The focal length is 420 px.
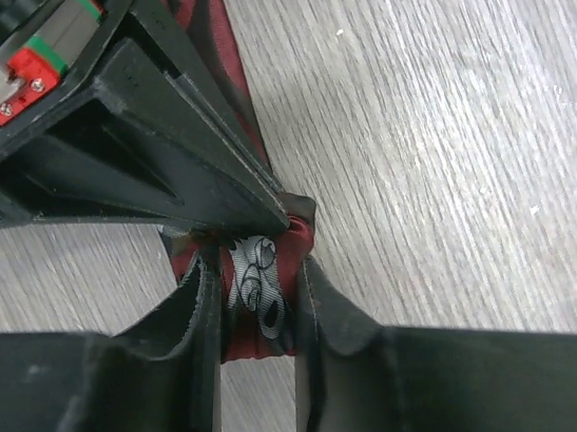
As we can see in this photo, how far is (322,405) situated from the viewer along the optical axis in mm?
71

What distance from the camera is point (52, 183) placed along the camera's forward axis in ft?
0.390

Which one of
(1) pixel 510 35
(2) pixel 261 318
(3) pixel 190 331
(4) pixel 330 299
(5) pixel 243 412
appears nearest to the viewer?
(3) pixel 190 331

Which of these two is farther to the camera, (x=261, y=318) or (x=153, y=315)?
(x=261, y=318)

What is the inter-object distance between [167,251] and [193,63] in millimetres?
77

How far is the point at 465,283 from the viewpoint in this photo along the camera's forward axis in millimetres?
155

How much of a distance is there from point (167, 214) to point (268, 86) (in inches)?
2.41

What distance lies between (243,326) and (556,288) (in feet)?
0.374

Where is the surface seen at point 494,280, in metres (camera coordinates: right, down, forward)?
(0.075, 0.024, 0.154)

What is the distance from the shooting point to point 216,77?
0.152 metres

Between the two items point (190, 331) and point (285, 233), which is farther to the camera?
point (285, 233)

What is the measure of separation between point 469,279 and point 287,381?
82 mm

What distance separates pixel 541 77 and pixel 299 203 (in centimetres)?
9.2

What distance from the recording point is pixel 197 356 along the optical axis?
0.249 feet

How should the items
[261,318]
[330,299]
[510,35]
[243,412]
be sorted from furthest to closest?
1. [243,412]
2. [510,35]
3. [261,318]
4. [330,299]

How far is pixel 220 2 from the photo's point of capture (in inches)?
5.91

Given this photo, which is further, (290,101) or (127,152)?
(290,101)

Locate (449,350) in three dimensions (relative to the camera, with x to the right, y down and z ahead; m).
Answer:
(0.013, 0.011, 0.034)

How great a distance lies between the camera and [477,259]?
15.4 cm

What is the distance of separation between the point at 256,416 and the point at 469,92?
0.152 metres

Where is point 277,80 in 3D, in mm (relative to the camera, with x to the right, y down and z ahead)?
(-4, -50, 153)

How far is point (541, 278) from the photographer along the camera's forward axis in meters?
0.152

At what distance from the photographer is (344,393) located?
5.3 cm
